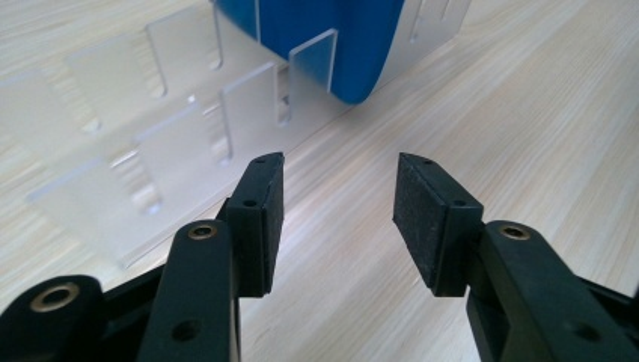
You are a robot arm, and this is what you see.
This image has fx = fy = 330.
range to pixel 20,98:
0.144 meters
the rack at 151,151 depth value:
0.125 meters
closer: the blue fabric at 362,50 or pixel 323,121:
the blue fabric at 362,50
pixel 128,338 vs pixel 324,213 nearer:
pixel 128,338
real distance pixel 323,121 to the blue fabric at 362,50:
0.053 meters
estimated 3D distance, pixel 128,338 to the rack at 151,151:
0.079 meters
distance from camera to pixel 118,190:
0.125 meters
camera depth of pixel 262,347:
0.142 meters
